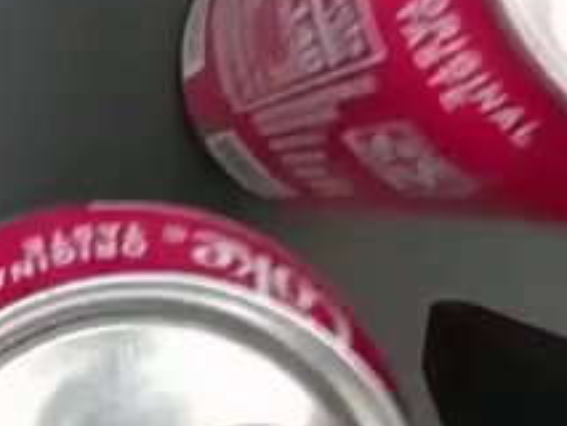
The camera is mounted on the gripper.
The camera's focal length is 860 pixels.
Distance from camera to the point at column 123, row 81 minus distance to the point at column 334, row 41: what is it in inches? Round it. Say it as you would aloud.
three inches

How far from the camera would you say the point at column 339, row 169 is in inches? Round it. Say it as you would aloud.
five inches

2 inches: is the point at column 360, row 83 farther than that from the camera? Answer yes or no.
yes

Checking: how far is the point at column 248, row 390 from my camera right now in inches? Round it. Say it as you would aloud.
three inches

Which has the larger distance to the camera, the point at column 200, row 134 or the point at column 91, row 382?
the point at column 200, row 134

